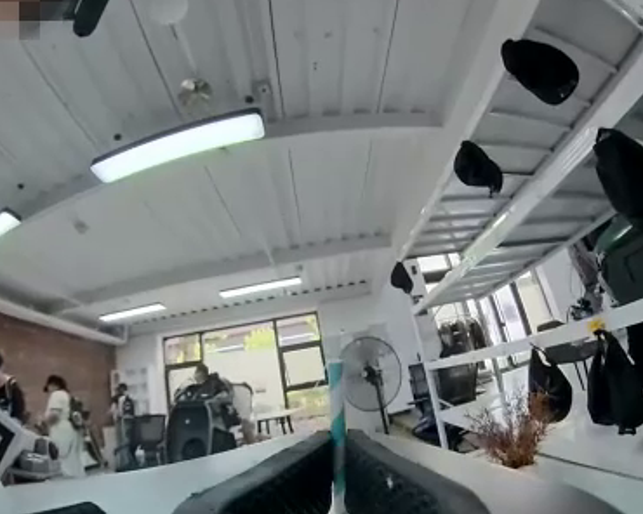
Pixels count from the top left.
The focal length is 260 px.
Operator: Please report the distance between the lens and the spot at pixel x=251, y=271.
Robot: 357.4 cm.
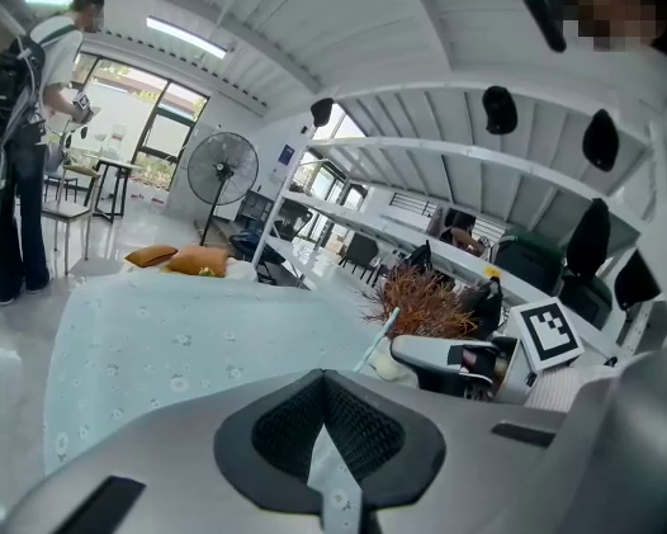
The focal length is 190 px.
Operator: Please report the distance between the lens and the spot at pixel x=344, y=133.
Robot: 433.4 cm.
